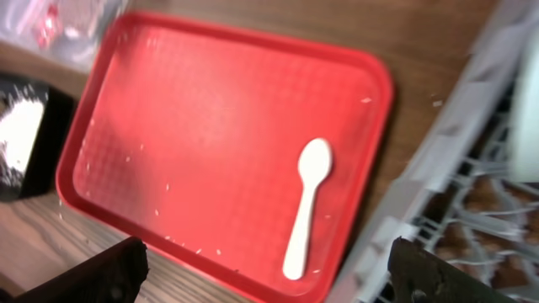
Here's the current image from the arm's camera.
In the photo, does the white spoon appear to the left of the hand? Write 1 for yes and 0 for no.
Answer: 0
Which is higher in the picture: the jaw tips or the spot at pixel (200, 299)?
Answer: The jaw tips are higher in the picture.
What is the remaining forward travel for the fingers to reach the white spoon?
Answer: I'd say 18.1 centimetres.
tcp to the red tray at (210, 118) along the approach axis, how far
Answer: Approximately 26.6 centimetres.
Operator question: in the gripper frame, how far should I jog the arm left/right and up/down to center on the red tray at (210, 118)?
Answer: Go 7.4 centimetres to the left and 3.7 centimetres down.
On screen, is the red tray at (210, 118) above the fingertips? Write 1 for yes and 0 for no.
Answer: 1.
